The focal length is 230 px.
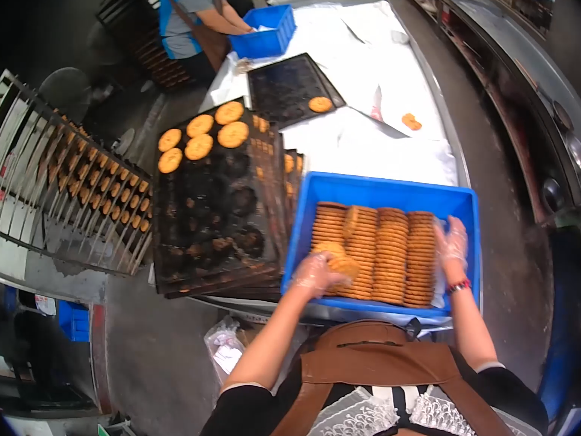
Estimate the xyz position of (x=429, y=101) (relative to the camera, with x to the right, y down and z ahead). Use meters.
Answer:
(0.675, -0.562, 0.871)

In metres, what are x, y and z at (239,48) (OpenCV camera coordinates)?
(-0.342, -1.125, 1.212)

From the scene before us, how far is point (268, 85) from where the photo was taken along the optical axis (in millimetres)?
1142

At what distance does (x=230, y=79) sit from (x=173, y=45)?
473mm

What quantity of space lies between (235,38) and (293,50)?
0.389m

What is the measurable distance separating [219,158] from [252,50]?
1047mm

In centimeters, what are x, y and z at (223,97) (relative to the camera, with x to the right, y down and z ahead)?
(-36.2, -64.7, 108.9)

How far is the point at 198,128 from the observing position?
0.748 metres

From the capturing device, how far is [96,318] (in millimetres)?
1694

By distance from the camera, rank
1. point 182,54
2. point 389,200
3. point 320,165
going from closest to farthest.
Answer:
point 389,200 < point 320,165 < point 182,54

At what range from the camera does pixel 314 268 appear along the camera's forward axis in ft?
1.624

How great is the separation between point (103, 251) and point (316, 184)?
5.008 ft

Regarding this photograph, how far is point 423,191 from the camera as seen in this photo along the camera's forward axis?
1.942 ft

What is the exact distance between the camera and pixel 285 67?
113.0cm

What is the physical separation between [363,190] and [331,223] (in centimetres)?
14.5

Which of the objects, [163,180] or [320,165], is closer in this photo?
[163,180]

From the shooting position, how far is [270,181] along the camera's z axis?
0.700 metres

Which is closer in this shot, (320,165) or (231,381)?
(231,381)

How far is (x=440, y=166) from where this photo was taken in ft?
2.502

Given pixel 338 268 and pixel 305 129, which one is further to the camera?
pixel 305 129

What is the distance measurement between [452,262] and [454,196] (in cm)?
24.1

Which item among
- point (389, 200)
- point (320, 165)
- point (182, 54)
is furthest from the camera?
point (182, 54)

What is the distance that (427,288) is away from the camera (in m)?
0.592
